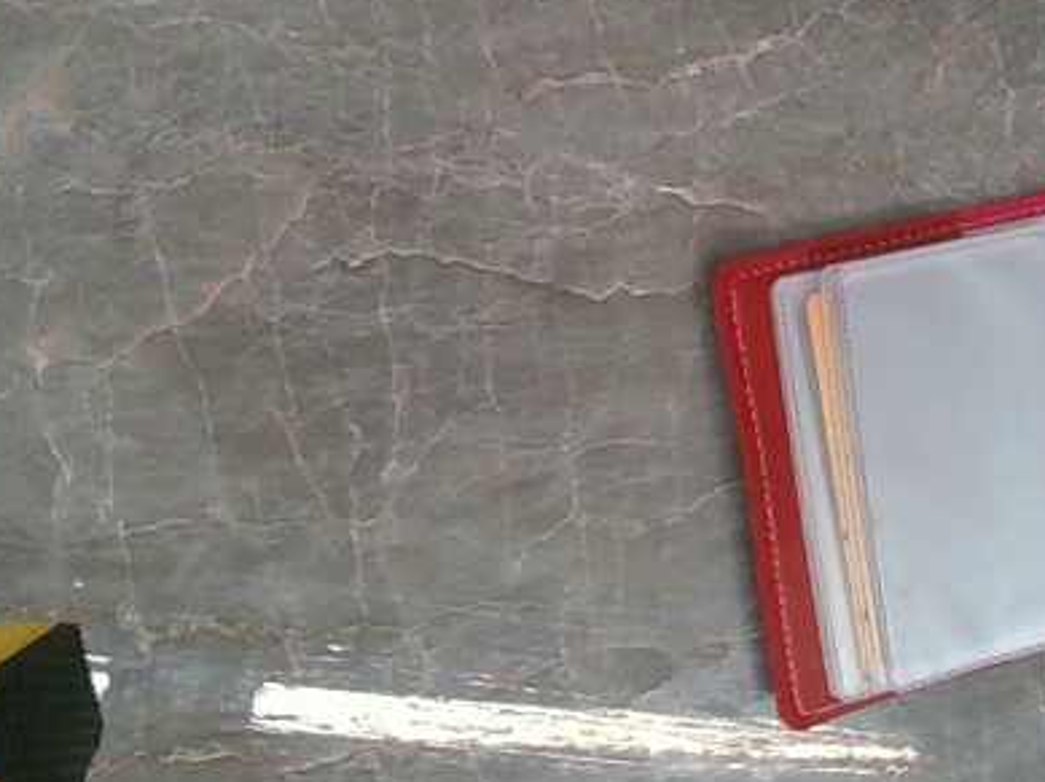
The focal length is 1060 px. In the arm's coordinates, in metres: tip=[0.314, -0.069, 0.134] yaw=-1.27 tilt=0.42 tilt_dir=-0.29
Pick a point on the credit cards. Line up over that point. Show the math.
Credit cards: pixel (842, 447)
Where the gripper would land: (465, 397)
Gap right in the image: about 0.077 m
Gap up in the image: about -0.014 m
Image right, in the arm's axes = (cos(yaw), sin(yaw)) = (cos(-1.27), sin(-1.27)) = (0.296, -0.955)
Image up, in the arm's axes = (-sin(yaw), cos(yaw)) = (0.955, 0.296)
Move = gap right * image right + gap up * image up = 0.077 * (0.296, -0.955) + (-0.014) * (0.955, 0.296) = (0.009, -0.078) m
Target = tip + move = (0.314, -0.069) + (0.009, -0.078) = (0.323, -0.147) m
Distance to move = sqrt(0.009^2 + (-0.078)^2) = 0.079 m
Lined up before the move (within 0.02 m)? 0.079 >= 0.02, so no
